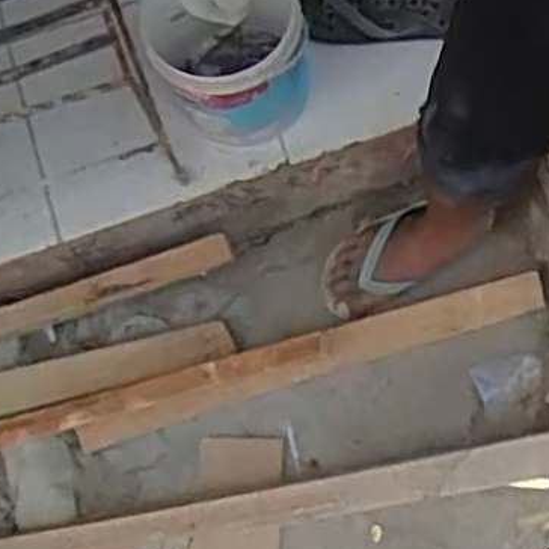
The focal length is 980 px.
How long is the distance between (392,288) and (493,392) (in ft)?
0.662

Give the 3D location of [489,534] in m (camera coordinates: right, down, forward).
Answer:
(0.299, 0.362, 1.360)

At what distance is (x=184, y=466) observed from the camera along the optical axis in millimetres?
1388

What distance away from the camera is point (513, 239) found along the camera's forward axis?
1408 mm

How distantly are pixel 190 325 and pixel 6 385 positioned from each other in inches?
10.09

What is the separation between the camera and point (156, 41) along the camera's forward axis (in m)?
1.114

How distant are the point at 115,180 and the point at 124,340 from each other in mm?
259

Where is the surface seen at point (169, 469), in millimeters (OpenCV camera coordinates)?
(-142, 268, 1391)

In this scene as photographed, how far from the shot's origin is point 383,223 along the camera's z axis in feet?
4.589

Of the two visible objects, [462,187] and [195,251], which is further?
[195,251]

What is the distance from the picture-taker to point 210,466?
1385 millimetres

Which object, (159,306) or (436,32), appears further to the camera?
(159,306)

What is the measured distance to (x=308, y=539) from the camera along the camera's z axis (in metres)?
1.377

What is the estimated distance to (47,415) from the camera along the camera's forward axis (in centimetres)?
131.6

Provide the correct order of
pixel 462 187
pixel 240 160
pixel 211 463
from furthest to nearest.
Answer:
1. pixel 211 463
2. pixel 240 160
3. pixel 462 187

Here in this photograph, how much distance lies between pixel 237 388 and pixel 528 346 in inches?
16.13

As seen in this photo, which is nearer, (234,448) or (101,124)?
(101,124)

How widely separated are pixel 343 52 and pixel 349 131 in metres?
0.110

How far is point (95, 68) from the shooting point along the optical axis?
3.458 feet

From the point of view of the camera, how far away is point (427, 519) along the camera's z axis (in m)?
1.375

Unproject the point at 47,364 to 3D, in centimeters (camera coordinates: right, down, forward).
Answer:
(-30.6, 12.0, 137.9)

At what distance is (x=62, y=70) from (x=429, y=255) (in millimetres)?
562

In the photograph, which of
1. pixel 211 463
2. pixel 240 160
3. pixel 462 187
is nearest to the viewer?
pixel 462 187
